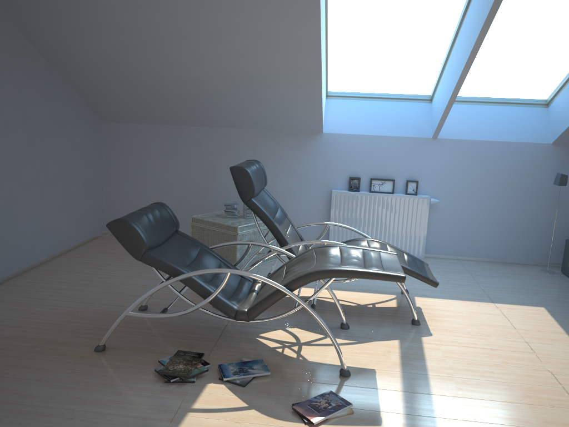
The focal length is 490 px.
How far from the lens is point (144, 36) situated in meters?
4.60

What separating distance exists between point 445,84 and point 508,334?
277 cm

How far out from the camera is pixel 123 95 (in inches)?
226

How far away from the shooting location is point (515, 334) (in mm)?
4044

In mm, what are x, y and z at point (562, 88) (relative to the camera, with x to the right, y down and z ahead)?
(3196, -1436, 5673)

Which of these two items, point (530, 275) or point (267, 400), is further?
point (530, 275)

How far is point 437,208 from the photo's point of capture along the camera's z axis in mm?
6156

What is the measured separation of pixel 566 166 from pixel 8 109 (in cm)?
611

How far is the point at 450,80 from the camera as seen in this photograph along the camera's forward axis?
5128mm

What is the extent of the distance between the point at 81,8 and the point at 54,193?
6.92 feet

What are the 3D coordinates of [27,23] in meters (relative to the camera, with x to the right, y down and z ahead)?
(-2.39, -1.77, 4.57)

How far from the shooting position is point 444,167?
6.05 meters

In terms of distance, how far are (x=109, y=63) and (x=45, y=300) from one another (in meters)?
2.46

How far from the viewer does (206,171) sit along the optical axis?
6.42 metres

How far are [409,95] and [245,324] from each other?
12.4ft

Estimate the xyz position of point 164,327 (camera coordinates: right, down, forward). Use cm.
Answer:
(-95, 90, 390)

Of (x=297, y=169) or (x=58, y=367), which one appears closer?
(x=58, y=367)

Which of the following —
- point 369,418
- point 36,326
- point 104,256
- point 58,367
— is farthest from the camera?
point 104,256

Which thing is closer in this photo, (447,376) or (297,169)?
(447,376)

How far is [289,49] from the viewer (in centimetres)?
458

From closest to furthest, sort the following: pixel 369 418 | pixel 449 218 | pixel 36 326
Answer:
pixel 369 418 → pixel 36 326 → pixel 449 218

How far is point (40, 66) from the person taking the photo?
5076mm

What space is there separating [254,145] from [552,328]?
12.6 feet
